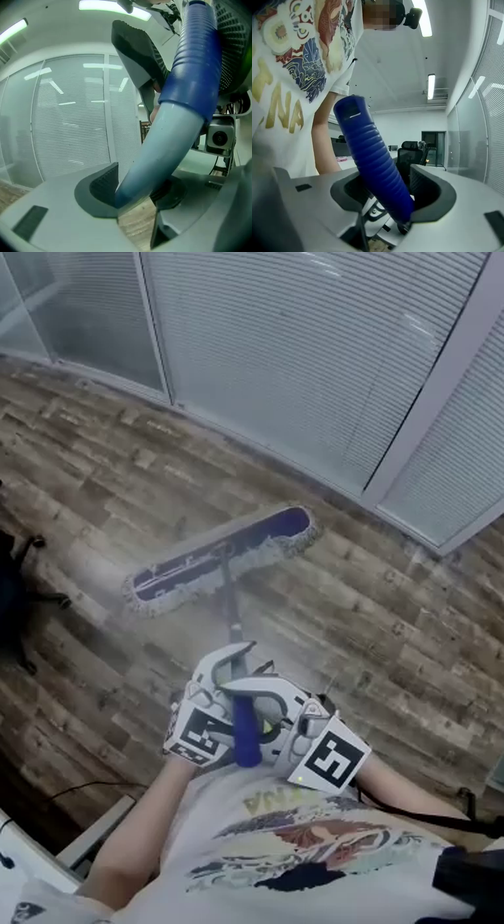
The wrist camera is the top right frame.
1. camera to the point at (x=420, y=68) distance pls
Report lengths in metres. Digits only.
2.24
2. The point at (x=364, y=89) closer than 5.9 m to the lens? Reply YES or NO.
YES
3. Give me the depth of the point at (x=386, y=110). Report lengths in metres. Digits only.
4.79
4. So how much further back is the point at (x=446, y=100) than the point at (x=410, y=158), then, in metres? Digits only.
1.41
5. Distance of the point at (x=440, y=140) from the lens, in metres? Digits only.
3.11
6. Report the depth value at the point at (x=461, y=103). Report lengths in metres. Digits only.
1.43
